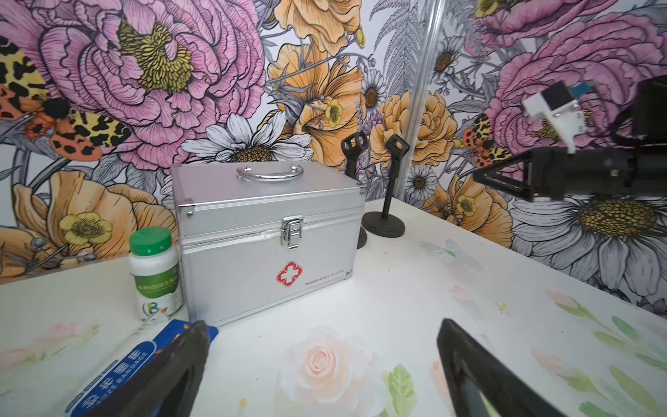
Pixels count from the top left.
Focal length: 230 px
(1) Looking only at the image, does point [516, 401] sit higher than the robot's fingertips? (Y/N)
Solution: N
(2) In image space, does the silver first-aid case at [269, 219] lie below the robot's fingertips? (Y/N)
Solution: N
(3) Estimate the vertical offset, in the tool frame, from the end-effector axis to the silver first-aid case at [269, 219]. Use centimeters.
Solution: down by 5.6 cm
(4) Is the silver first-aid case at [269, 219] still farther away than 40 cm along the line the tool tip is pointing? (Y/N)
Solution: N
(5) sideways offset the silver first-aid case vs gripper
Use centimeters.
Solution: left by 6.8 cm
